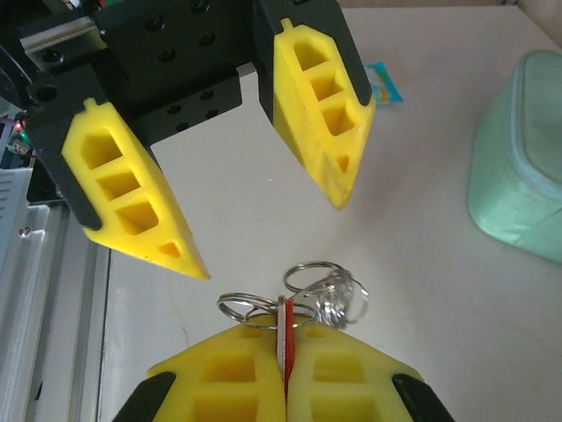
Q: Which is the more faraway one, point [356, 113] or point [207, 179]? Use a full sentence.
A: Between point [356, 113] and point [207, 179], the more distant from the lens is point [207, 179].
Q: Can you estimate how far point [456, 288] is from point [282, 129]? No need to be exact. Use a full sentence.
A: As the crow flies, point [282, 129] to point [456, 288] is 27 centimetres.
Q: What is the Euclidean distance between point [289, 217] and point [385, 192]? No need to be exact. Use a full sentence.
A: A straight line from point [289, 217] to point [385, 192] would be 11 centimetres long.
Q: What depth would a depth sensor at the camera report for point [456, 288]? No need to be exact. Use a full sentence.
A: The camera sees point [456, 288] at a depth of 33 centimetres.
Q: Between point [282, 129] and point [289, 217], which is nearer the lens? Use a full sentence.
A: Looking at point [289, 217] and point [282, 129], what sits nearer the lens is point [282, 129].
